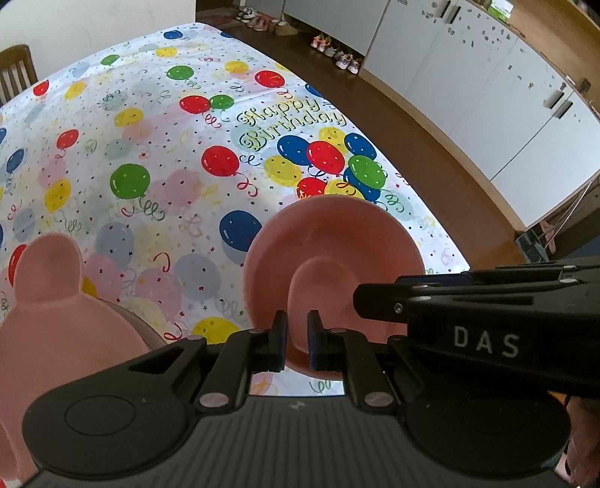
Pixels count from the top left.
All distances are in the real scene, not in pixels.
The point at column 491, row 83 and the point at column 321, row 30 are 142.9cm apart.
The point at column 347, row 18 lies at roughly 155.7cm from the camera.
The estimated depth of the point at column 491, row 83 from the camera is 111.8cm.
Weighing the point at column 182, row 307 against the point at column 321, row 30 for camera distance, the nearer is the point at column 182, row 307.
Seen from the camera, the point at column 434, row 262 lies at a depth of 29.2cm.
